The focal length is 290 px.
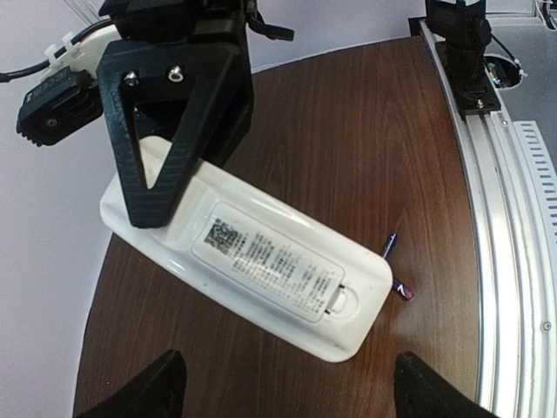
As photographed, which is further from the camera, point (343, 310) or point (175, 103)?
point (175, 103)

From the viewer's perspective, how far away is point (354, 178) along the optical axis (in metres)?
0.396

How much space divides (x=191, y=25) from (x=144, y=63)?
25 millimetres

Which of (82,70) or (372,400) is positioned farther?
(372,400)

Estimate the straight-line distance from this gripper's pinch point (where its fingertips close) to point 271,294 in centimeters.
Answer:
2.8

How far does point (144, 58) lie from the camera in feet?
0.335

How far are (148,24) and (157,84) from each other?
2.8 centimetres

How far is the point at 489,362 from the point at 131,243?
12.89 inches

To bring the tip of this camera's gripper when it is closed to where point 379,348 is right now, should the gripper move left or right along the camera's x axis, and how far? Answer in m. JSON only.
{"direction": "right", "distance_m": 0.100}

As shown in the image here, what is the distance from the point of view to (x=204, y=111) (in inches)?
4.12

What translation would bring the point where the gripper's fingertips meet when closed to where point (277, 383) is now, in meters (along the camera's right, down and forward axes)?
(-0.012, 0.145, 0.219)

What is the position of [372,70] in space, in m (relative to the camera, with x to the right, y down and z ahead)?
(0.162, -0.275, 0.484)

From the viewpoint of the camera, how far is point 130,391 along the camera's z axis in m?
0.063

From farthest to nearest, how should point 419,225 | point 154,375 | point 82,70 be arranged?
point 419,225
point 82,70
point 154,375

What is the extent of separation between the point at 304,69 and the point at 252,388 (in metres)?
0.592

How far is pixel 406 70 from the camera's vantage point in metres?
0.451

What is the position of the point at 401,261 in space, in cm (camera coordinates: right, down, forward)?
(13.4, 5.1, 31.9)

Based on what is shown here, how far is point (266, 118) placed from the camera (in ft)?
1.775

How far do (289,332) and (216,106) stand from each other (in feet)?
0.304

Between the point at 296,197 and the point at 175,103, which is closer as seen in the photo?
the point at 175,103

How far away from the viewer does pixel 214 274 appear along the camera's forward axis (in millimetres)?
108

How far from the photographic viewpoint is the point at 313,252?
108mm

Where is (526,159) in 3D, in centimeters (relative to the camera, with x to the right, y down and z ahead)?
(31.6, -7.6, 29.2)

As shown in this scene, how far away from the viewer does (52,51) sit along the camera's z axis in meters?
0.112

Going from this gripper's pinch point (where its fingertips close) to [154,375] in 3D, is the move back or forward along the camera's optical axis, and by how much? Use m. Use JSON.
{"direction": "back", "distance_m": 0.020}

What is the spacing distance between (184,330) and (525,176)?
522 millimetres

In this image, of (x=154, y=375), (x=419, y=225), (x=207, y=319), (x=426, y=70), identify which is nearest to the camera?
(x=154, y=375)
